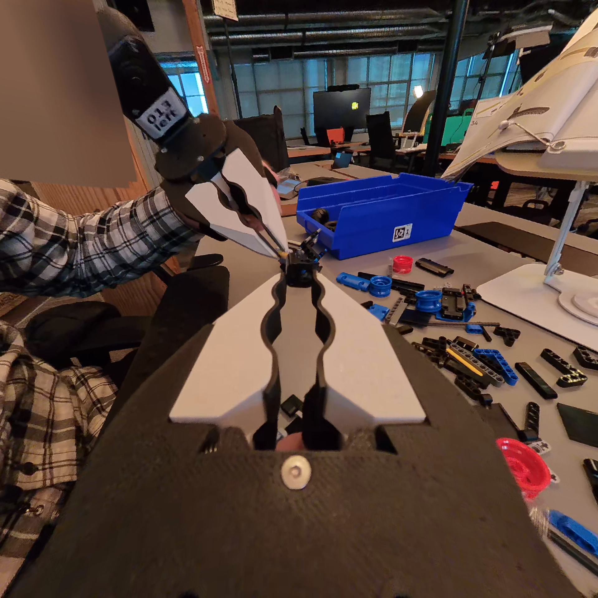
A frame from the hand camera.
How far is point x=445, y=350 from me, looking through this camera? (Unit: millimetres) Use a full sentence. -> Point x=445, y=350 lies at roughly 266 millimetres from the camera.
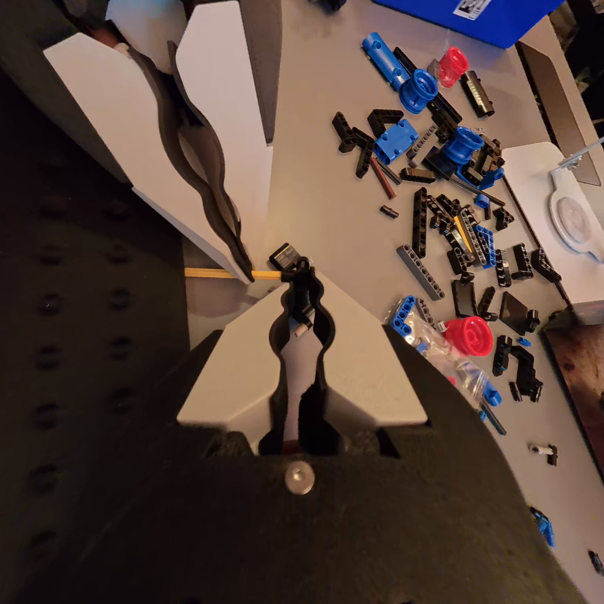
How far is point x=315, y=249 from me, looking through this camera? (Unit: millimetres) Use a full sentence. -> Point x=315, y=249 lies at roughly 182 millimetres from the camera.
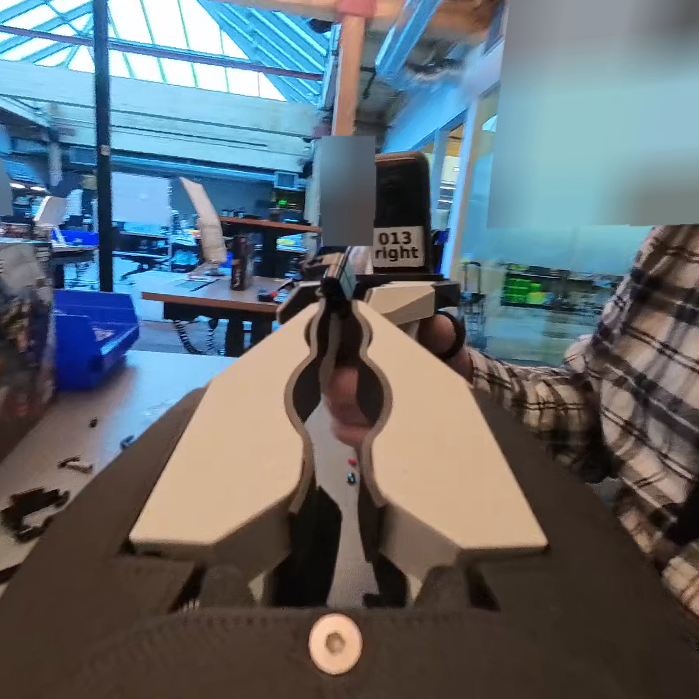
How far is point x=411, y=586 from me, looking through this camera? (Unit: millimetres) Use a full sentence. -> Point x=411, y=586 lies at roughly 84 millimetres from the camera.
